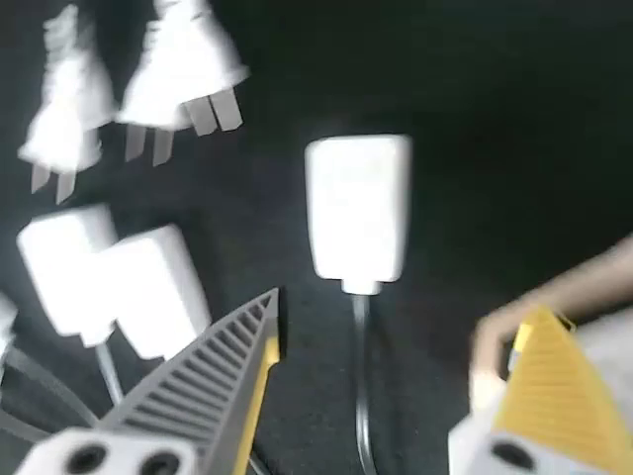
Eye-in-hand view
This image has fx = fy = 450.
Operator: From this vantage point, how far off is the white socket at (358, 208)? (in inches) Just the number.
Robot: 6.1
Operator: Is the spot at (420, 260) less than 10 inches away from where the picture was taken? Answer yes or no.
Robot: Yes.
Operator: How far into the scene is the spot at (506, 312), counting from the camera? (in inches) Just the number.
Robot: 6.6
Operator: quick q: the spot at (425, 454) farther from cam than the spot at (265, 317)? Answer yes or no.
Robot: Yes.
